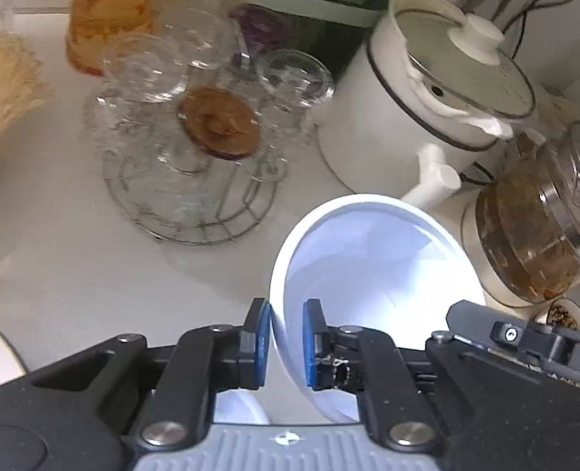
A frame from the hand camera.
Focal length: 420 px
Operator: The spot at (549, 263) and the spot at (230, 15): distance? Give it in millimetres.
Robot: 374 mm
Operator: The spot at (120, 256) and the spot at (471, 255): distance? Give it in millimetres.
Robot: 349 mm
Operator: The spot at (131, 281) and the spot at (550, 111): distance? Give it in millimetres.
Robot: 821 mm
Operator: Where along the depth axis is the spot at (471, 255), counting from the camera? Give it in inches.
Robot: 16.8 in
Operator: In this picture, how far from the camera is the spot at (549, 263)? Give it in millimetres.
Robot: 357 mm
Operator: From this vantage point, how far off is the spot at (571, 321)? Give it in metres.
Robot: 0.449 m
